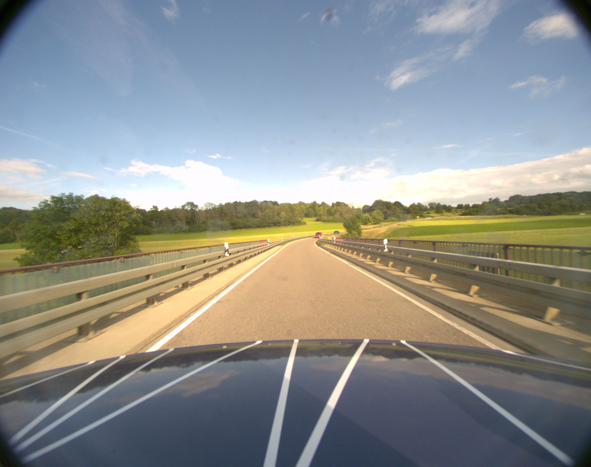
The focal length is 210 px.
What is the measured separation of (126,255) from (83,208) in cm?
716

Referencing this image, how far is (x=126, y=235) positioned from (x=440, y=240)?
83715 millimetres

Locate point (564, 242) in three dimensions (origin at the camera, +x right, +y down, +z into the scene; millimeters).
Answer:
(75695, 2025, 58656)

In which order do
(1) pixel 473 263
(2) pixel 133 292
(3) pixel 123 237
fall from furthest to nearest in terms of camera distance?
(3) pixel 123 237 → (2) pixel 133 292 → (1) pixel 473 263

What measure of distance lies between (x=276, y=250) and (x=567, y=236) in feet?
342

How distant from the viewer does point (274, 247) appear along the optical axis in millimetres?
26016

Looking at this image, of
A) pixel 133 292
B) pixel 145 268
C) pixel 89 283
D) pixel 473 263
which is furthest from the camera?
pixel 145 268

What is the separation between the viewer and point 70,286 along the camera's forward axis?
3.67 metres

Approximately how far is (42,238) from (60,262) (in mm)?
4033

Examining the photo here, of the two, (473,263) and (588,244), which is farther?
(588,244)

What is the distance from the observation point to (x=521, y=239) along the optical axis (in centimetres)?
6913

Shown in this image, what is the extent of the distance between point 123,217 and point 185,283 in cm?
2584

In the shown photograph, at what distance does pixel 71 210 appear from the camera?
25.1 meters

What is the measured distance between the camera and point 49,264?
2414 centimetres

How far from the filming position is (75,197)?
989 inches

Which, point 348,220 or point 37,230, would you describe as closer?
point 37,230

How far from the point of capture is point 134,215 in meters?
26.3

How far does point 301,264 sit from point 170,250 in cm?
7999

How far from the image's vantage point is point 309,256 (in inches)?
629

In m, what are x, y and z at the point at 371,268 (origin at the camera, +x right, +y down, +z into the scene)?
(3.28, 1.43, 9.07)

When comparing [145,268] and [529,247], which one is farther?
[529,247]

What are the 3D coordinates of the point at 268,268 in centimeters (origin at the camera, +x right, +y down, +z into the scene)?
(-146, 164, 1055)

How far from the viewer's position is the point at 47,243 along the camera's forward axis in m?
21.2
